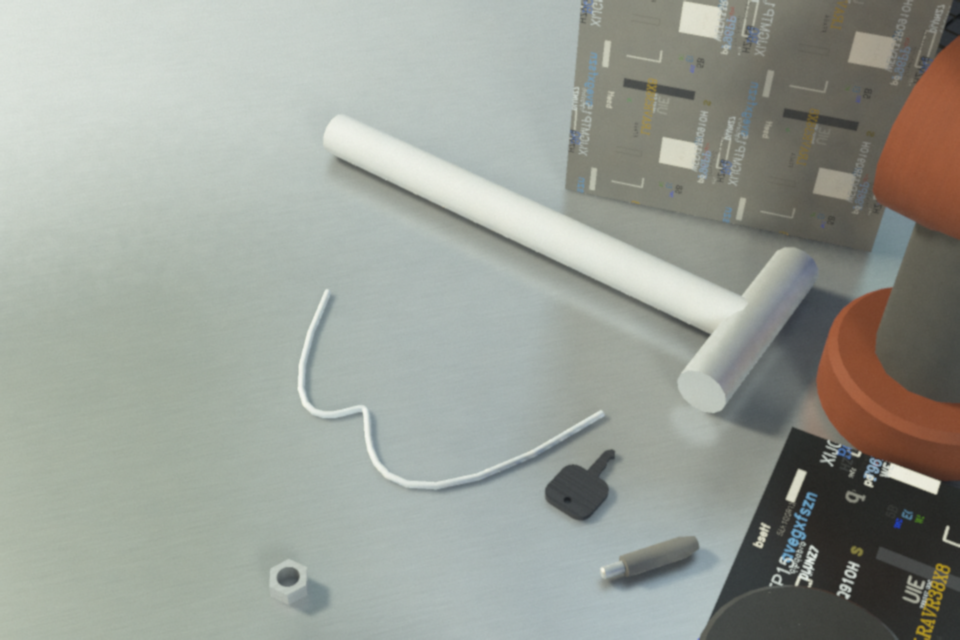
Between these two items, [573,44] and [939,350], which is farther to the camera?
[573,44]

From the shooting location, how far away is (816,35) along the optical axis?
0.651 metres

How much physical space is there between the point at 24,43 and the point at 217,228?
0.237m

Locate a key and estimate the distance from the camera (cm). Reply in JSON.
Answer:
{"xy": [579, 488], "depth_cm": 61.3}

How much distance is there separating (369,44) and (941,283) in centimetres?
44.2

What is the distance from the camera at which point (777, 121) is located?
0.693 metres

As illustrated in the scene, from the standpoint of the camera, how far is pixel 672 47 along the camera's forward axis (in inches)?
26.76

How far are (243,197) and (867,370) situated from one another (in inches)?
14.36

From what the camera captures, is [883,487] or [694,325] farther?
[694,325]

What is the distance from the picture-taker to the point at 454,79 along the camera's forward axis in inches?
33.22

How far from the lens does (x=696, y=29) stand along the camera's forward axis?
26.31 inches

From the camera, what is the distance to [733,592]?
1.805ft

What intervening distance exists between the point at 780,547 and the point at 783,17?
26.5cm

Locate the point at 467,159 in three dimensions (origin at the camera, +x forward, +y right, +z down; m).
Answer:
(0.787, -0.008, -0.098)

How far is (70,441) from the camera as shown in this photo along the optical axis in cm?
63.0

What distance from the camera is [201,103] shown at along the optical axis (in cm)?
82.1

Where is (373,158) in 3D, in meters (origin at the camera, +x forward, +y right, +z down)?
(0.756, -0.062, -0.094)

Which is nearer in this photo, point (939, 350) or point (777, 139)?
point (939, 350)
